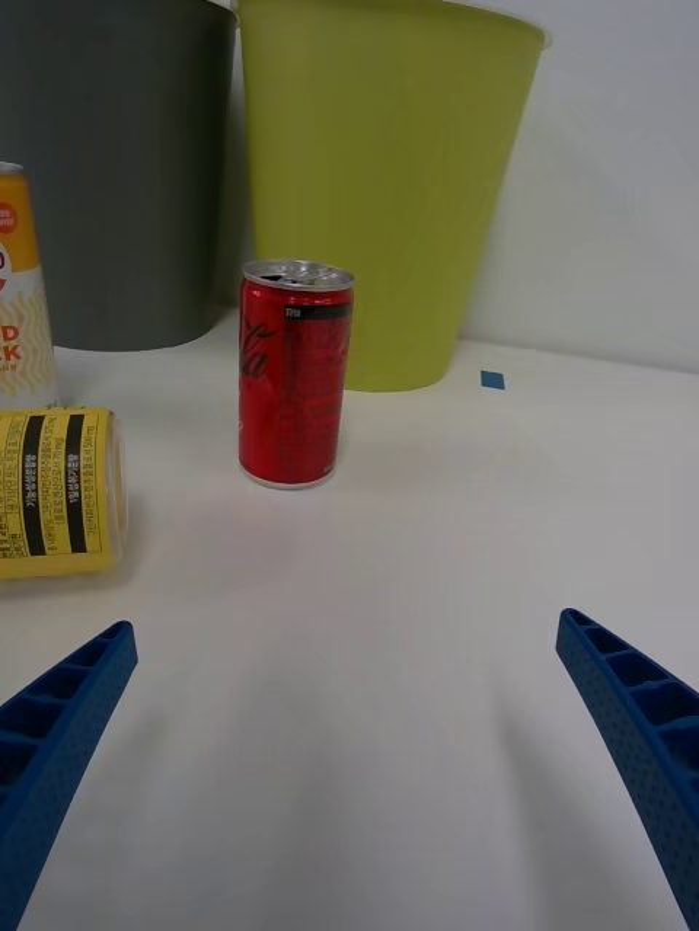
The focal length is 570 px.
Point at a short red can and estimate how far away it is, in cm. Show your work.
Pixel: (296, 376)
Edge pixels: (296, 259), (296, 488)
Size in the image = 488 - 259 = 229 px
Physical size ≈ 11.4 cm
Depth = focal length · physical size / size in the image = 570 · 11.4 / 229 = 28.4 cm
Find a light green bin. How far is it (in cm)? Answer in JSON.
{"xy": [382, 182], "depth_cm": 34.1}
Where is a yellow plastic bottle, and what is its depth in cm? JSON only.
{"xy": [53, 489], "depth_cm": 19.0}
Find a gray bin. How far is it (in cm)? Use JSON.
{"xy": [109, 160], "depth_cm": 36.3}
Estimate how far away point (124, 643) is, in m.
0.136
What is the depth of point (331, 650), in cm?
20.7
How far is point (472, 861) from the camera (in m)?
0.150
